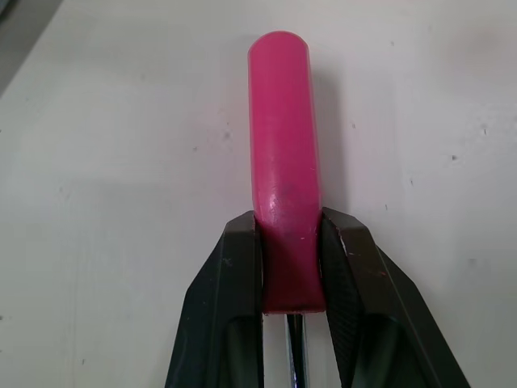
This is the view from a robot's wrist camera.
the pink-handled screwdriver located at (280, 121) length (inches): 3
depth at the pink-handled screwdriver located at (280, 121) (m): 0.09
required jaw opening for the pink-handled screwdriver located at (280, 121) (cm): 2
